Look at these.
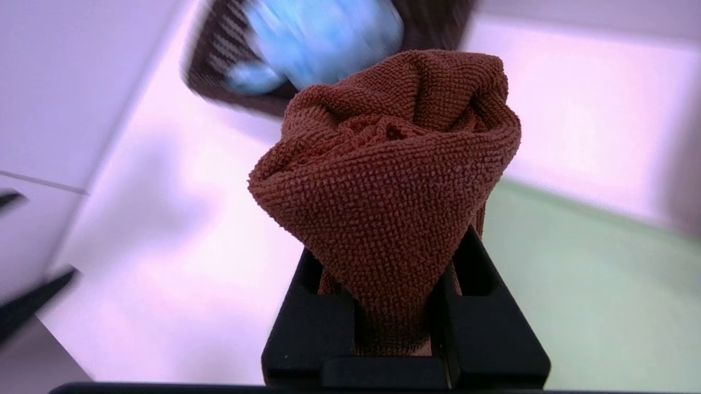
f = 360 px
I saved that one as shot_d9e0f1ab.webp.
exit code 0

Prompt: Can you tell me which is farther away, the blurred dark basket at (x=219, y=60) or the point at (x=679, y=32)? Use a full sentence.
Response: Measured from the camera, the farther of the blurred dark basket at (x=219, y=60) and the point at (x=679, y=32) is the blurred dark basket at (x=219, y=60).

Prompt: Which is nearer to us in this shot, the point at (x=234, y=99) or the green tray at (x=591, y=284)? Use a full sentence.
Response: Checking the point at (x=234, y=99) against the green tray at (x=591, y=284), the one with less depth is the green tray at (x=591, y=284).

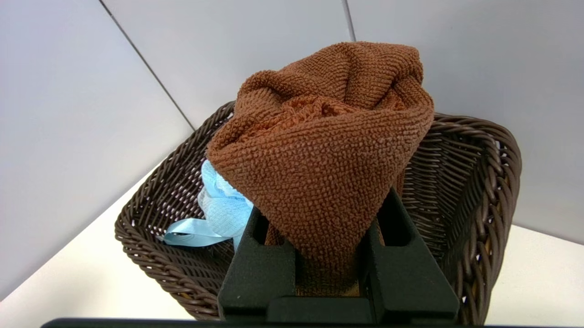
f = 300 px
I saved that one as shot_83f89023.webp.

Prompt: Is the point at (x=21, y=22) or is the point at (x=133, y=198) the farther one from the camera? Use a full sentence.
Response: Between the point at (x=21, y=22) and the point at (x=133, y=198), the one lying at greater depth is the point at (x=21, y=22).

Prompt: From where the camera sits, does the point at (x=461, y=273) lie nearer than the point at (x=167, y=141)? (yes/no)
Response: yes

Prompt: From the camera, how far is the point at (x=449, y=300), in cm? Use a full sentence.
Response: From the lens, the point at (x=449, y=300) is about 6.3 centimeters away.

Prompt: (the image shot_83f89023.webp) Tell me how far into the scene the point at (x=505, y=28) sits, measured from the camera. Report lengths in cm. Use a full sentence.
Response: The point at (x=505, y=28) appears at a camera distance of 15.7 centimeters.

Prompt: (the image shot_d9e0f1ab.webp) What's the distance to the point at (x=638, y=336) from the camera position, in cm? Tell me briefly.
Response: The point at (x=638, y=336) sits 27.1 centimeters from the camera.

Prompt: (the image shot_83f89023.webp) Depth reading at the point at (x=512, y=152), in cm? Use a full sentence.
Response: Relative to the camera, the point at (x=512, y=152) sits at a depth of 17.9 centimeters.

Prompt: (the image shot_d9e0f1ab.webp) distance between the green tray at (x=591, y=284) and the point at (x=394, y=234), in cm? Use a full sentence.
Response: Taking depth into account, the green tray at (x=591, y=284) and the point at (x=394, y=234) are 29.5 centimeters apart.

